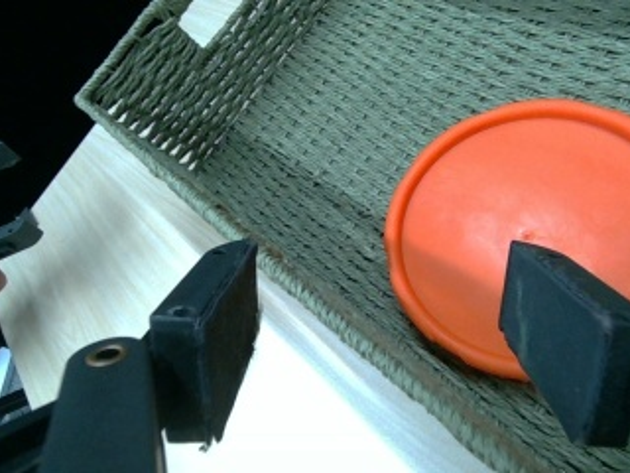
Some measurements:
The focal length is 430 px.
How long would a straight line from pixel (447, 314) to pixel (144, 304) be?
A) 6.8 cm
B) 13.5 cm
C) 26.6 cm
C)
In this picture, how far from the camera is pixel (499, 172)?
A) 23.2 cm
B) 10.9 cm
A)
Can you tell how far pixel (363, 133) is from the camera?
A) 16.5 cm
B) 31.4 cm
B)
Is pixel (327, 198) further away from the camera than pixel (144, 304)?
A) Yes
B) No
B)
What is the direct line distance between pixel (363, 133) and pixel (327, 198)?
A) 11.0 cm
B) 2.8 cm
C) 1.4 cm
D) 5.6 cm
D)
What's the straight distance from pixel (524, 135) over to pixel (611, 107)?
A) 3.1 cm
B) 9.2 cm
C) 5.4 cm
C)
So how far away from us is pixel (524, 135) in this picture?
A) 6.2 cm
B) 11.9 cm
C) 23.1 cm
C)
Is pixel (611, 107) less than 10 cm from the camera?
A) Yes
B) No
B)
